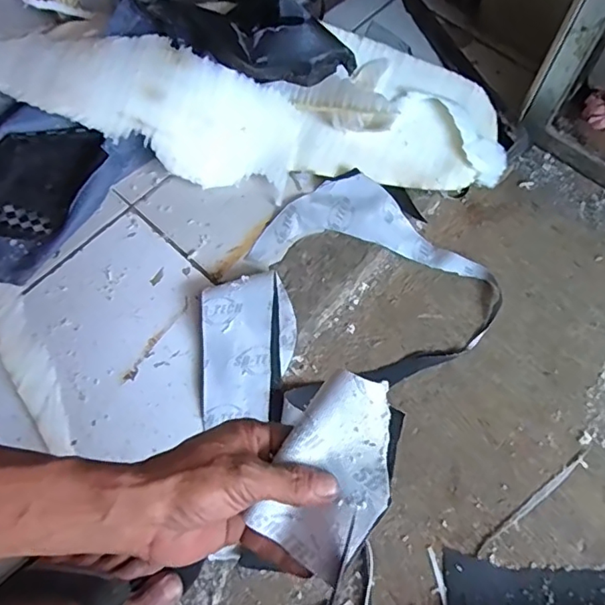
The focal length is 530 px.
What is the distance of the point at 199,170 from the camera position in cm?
71.0

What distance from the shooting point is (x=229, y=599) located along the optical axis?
0.561 m

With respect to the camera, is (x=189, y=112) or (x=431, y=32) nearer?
(x=189, y=112)

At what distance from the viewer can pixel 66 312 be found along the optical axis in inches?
25.91

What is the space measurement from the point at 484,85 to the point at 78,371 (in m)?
0.692

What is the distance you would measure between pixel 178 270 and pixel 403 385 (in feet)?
1.038

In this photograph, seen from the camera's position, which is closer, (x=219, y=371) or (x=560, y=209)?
(x=219, y=371)

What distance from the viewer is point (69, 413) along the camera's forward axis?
2.004ft

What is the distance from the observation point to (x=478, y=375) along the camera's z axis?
0.648 metres

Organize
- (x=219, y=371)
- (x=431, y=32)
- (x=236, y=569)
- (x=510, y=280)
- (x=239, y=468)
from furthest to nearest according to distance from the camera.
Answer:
1. (x=431, y=32)
2. (x=510, y=280)
3. (x=219, y=371)
4. (x=236, y=569)
5. (x=239, y=468)

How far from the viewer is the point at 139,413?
61.8cm

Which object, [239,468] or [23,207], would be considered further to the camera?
[23,207]

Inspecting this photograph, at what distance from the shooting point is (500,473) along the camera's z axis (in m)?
0.607

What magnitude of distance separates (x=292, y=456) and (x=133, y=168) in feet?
1.691

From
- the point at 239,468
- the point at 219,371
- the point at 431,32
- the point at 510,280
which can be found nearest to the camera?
the point at 239,468

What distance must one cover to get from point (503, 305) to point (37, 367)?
0.572 metres

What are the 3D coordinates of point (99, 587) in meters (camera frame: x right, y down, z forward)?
(-0.191, 0.267, 0.525)

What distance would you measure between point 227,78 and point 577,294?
0.543m

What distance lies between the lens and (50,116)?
2.212 ft

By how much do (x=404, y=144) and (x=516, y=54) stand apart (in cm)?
31.6

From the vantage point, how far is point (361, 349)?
666 millimetres

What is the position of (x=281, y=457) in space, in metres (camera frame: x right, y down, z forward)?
(-0.014, 0.105, 0.371)

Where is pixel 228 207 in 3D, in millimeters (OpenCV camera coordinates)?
(-101, -131, 719)
